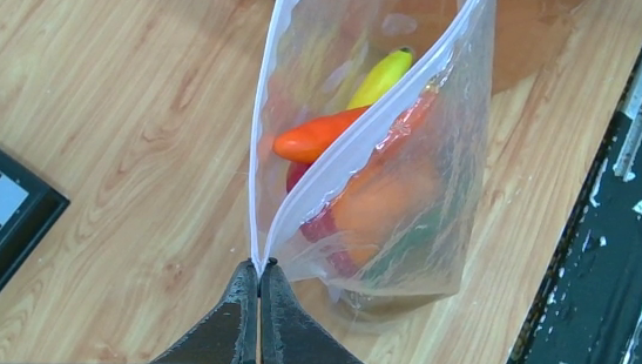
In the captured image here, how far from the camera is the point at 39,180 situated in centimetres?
43.2

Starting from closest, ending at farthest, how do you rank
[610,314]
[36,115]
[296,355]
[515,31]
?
[296,355] → [515,31] → [610,314] → [36,115]

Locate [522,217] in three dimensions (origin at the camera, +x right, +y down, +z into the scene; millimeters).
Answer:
(166, 31, 440)

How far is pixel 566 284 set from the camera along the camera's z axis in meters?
0.418

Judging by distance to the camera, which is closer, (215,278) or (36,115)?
(215,278)

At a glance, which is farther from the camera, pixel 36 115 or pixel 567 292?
pixel 36 115

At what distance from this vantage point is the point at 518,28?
0.368 m

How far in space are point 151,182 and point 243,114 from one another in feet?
0.357

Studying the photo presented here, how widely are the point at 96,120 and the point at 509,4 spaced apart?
380 millimetres

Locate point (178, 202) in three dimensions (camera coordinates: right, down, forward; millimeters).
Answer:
(-132, 19, 458)

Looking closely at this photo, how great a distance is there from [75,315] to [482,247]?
14.00 inches

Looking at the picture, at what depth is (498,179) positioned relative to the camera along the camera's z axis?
45.3cm

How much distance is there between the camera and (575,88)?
0.482 m

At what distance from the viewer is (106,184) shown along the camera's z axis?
467mm

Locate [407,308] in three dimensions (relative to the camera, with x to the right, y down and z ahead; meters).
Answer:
(0.069, 0.102, 0.414)

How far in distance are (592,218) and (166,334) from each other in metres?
0.367

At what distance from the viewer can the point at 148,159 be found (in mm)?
475

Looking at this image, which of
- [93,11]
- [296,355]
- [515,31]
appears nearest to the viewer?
[296,355]

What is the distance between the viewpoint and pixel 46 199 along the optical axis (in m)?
0.431

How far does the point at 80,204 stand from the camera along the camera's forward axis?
0.460 meters

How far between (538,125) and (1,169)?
1.589 feet

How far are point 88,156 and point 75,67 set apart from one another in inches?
4.28

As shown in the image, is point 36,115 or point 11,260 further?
point 36,115
